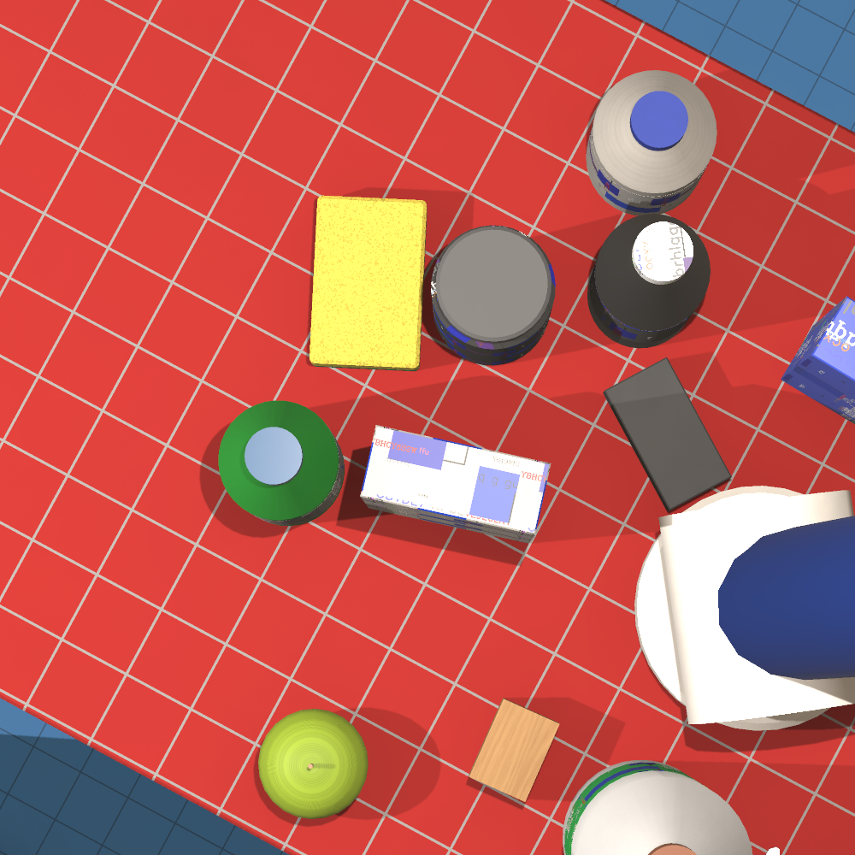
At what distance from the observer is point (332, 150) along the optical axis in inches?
79.04

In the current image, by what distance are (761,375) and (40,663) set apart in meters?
0.44

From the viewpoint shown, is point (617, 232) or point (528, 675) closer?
point (617, 232)

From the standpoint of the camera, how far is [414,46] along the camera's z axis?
2.01 m

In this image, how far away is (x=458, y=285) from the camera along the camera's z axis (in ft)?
6.11

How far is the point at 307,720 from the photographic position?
1944 mm

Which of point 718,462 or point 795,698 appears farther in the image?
point 718,462

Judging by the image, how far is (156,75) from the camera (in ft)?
6.60

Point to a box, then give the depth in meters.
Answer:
(454, 484), 1.819 meters

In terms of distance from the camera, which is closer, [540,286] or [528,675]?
[540,286]

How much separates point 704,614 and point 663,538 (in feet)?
0.18

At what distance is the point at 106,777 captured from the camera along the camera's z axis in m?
2.93

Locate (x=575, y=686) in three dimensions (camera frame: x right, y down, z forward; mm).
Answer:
(83, 146, 1989)

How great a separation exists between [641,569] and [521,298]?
204 millimetres

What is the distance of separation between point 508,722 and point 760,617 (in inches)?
8.68

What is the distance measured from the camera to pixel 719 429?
2.00 m

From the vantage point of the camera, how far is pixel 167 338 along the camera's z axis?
2.00m

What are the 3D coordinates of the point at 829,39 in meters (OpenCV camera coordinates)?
(0.336, -0.324, 2.962)
